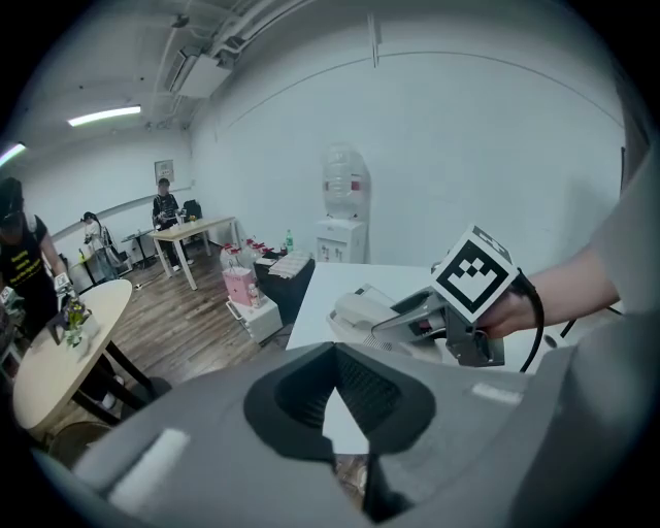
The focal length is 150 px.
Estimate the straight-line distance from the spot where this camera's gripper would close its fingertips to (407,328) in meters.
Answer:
0.111

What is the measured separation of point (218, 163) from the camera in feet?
6.544

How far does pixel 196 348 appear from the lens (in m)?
0.978

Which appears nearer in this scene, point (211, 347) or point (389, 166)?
point (389, 166)

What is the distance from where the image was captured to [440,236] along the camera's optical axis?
0.915 m

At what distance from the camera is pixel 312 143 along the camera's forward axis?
111.9 cm

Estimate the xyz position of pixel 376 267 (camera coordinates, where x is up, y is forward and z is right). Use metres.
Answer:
(-0.012, 0.646, 0.191)

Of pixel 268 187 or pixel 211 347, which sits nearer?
pixel 211 347

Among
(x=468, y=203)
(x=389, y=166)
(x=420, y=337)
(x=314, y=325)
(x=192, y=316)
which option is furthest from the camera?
(x=192, y=316)

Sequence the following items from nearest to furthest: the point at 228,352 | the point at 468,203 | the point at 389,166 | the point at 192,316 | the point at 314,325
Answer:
the point at 314,325, the point at 468,203, the point at 389,166, the point at 228,352, the point at 192,316

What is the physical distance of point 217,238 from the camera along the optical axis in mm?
3062

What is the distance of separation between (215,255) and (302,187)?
2.494 metres

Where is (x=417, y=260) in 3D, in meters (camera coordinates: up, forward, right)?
(0.033, 1.066, 0.629)

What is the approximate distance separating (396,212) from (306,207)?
2.694ft

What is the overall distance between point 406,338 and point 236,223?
108.61 inches

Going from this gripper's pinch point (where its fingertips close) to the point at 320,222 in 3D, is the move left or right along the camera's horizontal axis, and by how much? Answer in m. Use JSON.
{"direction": "left", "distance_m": 0.089}

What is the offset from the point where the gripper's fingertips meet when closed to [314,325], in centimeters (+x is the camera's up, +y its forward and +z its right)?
(-9.7, 26.1, -5.2)

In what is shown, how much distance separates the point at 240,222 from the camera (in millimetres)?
2175

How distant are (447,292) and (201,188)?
14.160 ft

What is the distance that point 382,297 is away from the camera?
1.204ft

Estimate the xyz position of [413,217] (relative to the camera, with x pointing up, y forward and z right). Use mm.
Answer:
(327, 970, 554)

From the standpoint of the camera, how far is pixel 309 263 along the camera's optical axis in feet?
4.253

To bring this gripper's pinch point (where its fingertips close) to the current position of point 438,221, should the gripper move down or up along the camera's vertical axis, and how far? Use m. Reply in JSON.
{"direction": "up", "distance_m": 0.340}

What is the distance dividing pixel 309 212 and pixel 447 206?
112.2 centimetres

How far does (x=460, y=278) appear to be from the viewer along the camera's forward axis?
11.8cm

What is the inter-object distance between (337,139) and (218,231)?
3.134 meters

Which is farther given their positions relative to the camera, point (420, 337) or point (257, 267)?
point (257, 267)
